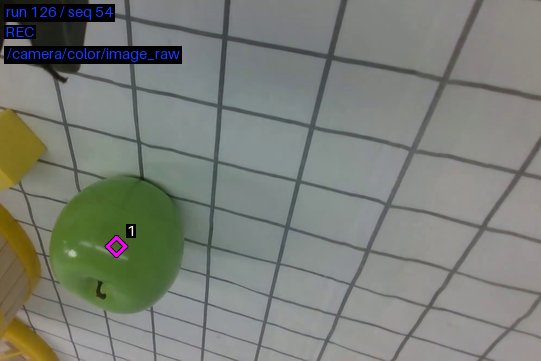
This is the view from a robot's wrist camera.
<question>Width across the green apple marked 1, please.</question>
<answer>About 77 mm.</answer>
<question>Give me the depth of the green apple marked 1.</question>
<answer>About 264 mm.</answer>
